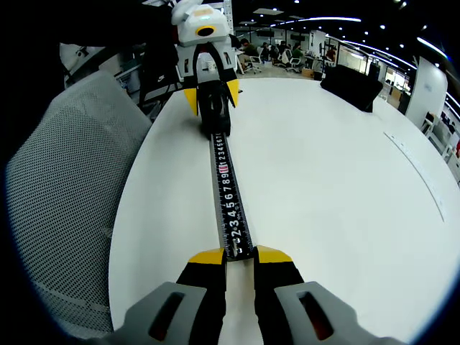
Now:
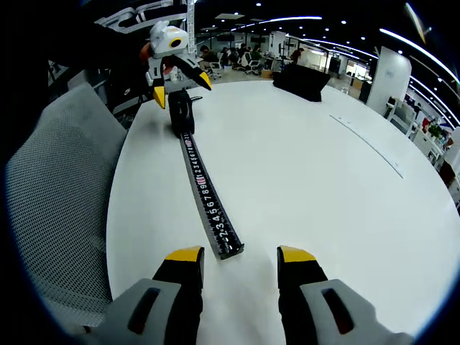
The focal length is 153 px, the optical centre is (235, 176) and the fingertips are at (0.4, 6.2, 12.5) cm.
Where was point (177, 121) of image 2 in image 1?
[208, 117]
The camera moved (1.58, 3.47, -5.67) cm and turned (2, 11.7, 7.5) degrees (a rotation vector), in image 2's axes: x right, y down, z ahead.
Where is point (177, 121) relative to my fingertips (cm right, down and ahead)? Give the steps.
In image 1: (208, 117)
Lens distortion: too large to triangulate
Depth by eye ~ 26.8 cm
Right of the camera ~ -11.4 cm
Down from the camera ~ -10.7 cm
From the fingertips = (right, down, depth) - fingertips = (-11.4, -10.7, 26.8) - (0.4, 6.2, 12.5) = (-11.8, -16.9, 14.3) cm
Between the fingers? no
